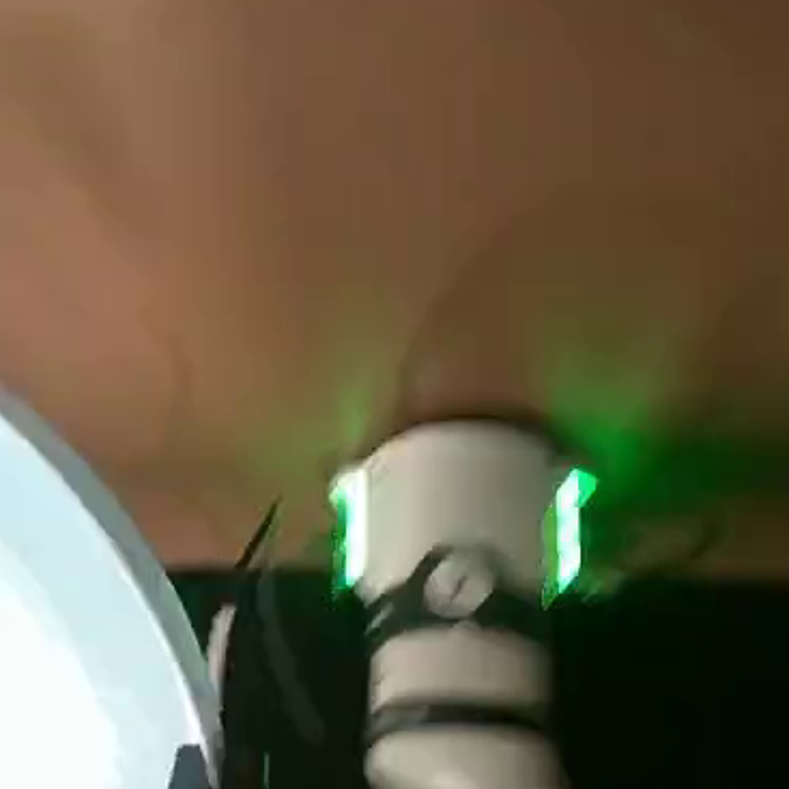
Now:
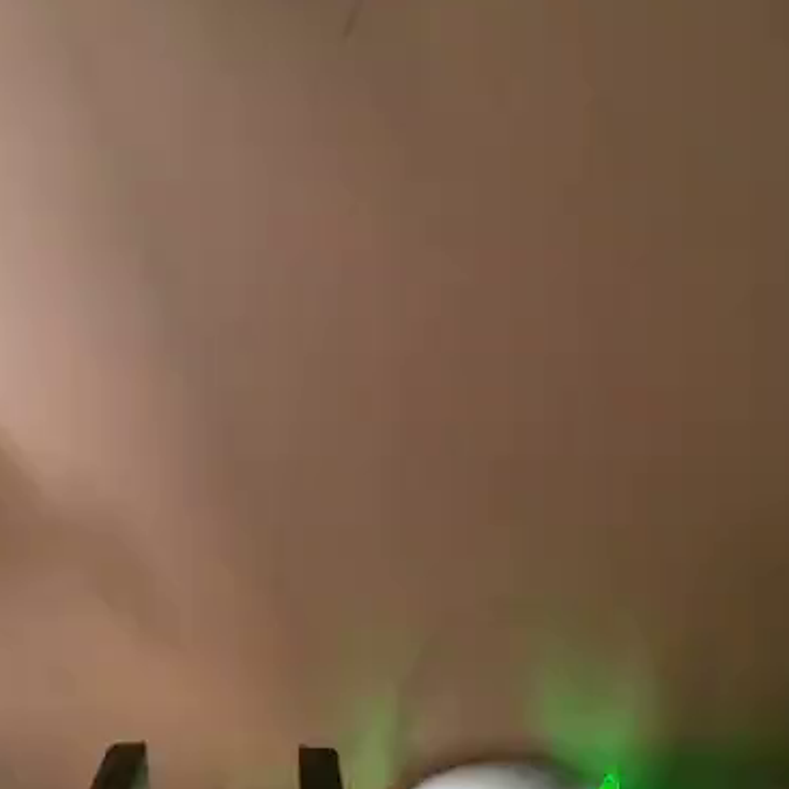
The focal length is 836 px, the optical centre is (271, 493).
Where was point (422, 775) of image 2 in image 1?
[407, 423]
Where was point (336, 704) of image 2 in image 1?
[326, 329]
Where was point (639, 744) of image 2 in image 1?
[650, 416]
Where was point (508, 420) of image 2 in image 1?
out of view
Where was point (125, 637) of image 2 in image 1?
[85, 213]
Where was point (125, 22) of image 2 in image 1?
out of view
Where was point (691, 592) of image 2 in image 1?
[776, 229]
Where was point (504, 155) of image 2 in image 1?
out of view
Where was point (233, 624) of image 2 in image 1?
[217, 209]
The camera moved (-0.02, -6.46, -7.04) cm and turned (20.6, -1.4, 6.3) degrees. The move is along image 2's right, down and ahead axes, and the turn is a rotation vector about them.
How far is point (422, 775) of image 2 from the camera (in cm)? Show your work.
Same point in image 1: (407, 423)
Lens distortion: small
Without the rotation = (407, 423) rotated by (-20.6, 1.4, -6.3) degrees = (441, 713)
Shift in y = 713 - 775 = -62 px
Pixels from centre = 713 - 493 = 220 px
Depth = (focal length * move down - pixels from centre * move ahead) / shift = (836 * (-6.46) - 220 * (-7.04)) / (-62) = (-5400.56 - (-1548.8)) / (-62) = -3851.76 / (-62) = 62.1 cm
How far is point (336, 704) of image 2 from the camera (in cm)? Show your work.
Same point in image 1: (326, 329)
Lens distortion: small
Without the rotation = (326, 329) rotated by (-20.6, 1.4, -6.3) degrees = (345, 626)
Shift in y = 626 - 704 = -78 px
Pixels from centre = 626 - 493 = 133 px
Depth = (focal length * move down - pixels from centre * move ahead) / shift = (836 * (-6.46) - 133 * (-7.04)) / (-78) = (-5400.56 - (-936.32)) / (-78) = -4464.24 / (-78) = 57.2 cm
